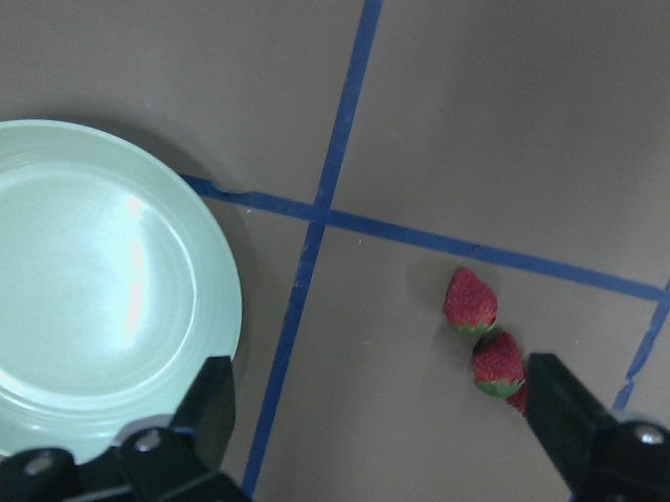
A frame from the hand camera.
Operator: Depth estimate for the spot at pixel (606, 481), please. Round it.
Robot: Roughly 0.08 meters from the viewpoint.
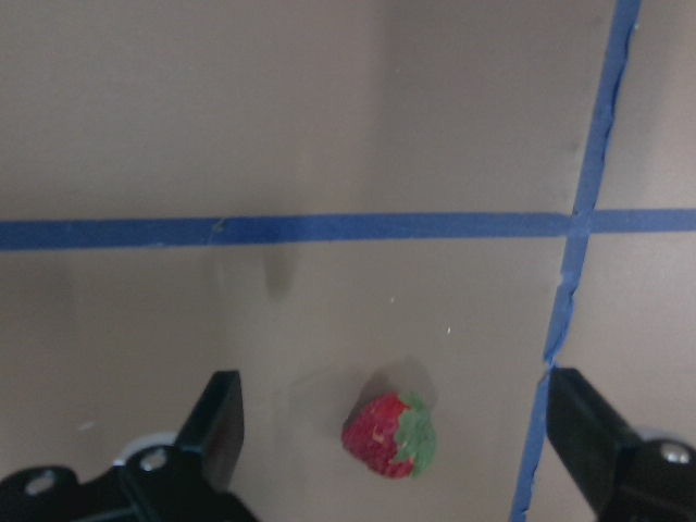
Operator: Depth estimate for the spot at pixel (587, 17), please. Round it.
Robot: Roughly 0.17 meters from the viewpoint.
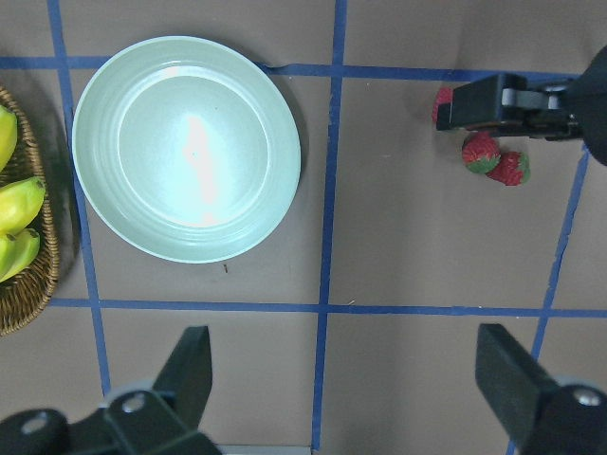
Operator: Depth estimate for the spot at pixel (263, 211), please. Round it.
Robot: Roughly 0.41 meters from the viewpoint.
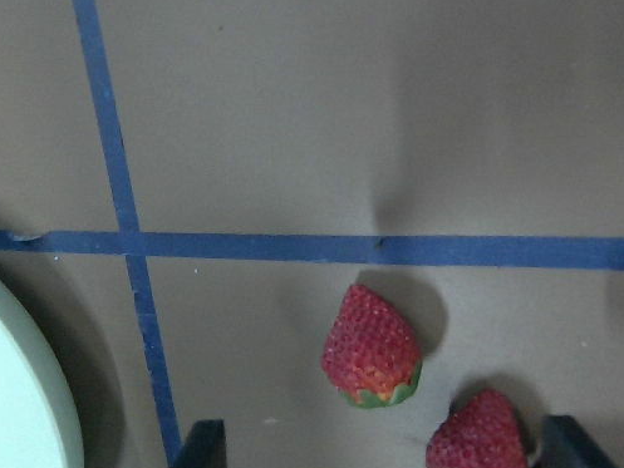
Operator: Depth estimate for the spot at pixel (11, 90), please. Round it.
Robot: Roughly 0.23 meters from the viewpoint.
